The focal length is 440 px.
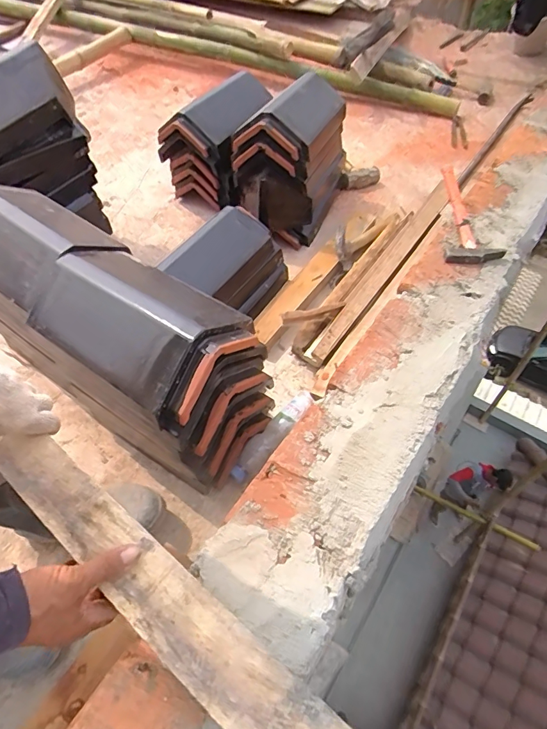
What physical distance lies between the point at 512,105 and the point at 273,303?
1605 millimetres

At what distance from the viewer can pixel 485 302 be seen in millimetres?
714

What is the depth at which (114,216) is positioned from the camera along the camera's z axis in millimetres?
1408

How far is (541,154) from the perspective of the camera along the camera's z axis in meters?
1.015

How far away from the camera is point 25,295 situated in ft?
2.449

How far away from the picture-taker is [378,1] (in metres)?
1.972

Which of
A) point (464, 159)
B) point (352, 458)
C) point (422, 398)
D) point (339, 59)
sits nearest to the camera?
point (352, 458)

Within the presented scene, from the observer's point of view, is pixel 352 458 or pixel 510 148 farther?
pixel 510 148

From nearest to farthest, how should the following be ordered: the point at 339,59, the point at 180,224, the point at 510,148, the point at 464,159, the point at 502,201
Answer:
the point at 502,201 < the point at 510,148 < the point at 180,224 < the point at 464,159 < the point at 339,59

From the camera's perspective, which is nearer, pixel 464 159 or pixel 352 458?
pixel 352 458

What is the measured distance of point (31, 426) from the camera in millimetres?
536

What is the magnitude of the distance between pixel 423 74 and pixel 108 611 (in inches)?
86.91

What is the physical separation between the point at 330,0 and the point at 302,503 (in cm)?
229.7

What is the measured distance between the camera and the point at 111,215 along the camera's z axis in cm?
141.3

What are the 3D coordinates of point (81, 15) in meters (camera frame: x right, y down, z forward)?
(-0.929, -1.690, 2.145)

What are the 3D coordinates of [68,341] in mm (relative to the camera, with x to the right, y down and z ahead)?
(-322, -36, 694)

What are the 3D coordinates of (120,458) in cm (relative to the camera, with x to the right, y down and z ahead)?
(-31.8, 19.7, 92.3)

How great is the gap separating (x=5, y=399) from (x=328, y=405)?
393 millimetres

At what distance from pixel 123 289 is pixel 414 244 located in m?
0.722

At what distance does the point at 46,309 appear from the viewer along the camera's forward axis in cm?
71.9

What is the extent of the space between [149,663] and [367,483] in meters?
0.290

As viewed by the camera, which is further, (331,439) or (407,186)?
(407,186)

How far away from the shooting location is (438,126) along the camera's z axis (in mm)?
1769
